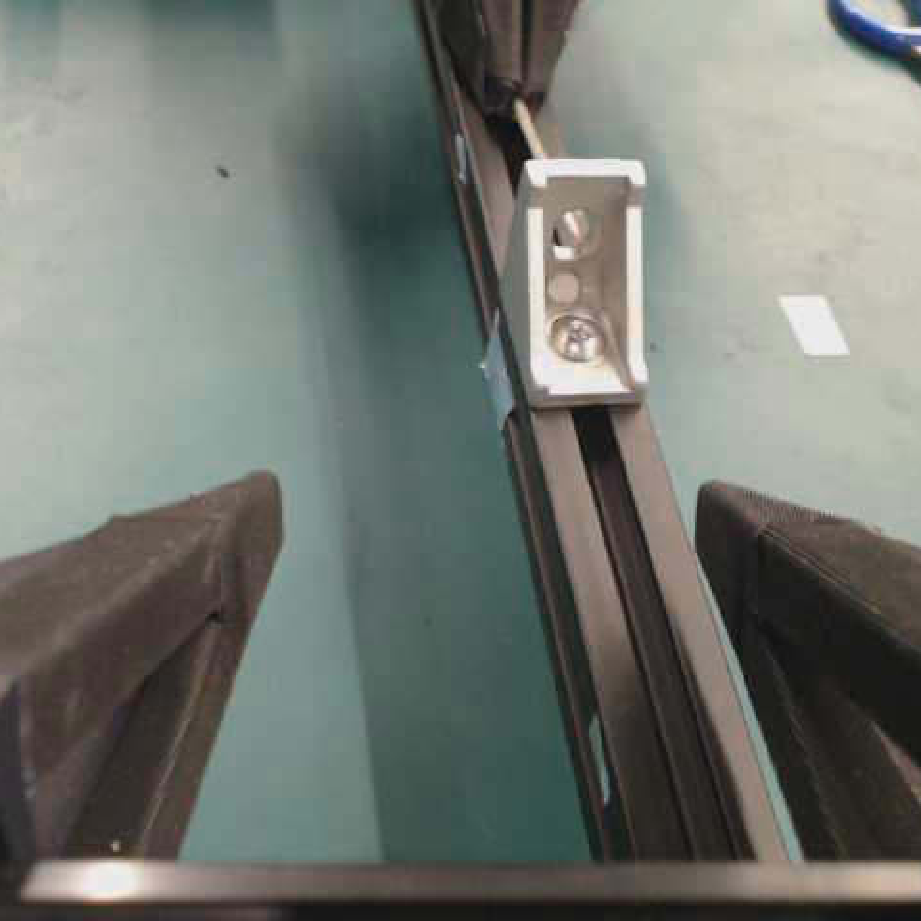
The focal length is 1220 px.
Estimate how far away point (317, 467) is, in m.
0.225
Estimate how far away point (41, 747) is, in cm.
9.1
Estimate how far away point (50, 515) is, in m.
0.212
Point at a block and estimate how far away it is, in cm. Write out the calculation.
Position in the image: (582, 279)
Edge pixels: (571, 159), (576, 403)
Apparent size = √((576 − 571)² + (403 − 159)²) = 244 px
Physical size ≈ 3.7 cm
Depth = focal length × physical size / apparent size = 1220 × 3.7 / 244 = 18.5 cm
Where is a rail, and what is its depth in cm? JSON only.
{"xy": [636, 614], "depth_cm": 17.3}
